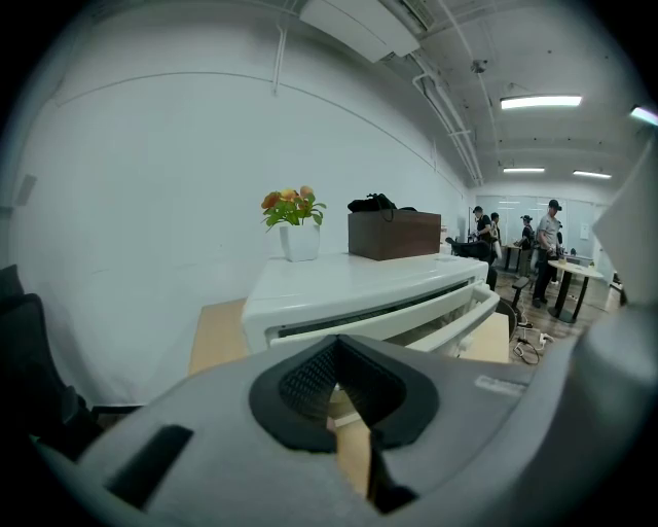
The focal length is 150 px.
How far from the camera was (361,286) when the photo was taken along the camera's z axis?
0.166 meters

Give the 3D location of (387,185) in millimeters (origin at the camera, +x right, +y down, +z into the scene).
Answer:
(531, -752, 1409)

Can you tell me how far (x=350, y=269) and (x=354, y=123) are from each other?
58.12 inches

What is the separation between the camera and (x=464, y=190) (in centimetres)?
350.6

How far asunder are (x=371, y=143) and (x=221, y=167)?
4.146ft

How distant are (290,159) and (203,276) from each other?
0.840 m

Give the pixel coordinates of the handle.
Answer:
(458,314)

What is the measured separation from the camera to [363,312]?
0.151 metres

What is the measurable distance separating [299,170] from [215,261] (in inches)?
28.85

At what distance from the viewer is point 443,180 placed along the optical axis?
7.834 feet

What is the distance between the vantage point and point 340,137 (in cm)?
102.2

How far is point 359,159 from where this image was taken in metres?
1.159

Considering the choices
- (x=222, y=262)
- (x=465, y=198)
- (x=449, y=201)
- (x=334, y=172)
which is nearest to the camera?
(x=222, y=262)

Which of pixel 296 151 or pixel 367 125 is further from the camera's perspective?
pixel 367 125

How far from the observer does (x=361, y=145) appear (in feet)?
3.789

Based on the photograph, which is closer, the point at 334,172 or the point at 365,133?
the point at 334,172

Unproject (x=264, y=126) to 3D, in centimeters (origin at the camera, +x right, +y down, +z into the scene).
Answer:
(-41.1, -80.8, 70.6)

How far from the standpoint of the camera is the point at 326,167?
0.998 meters
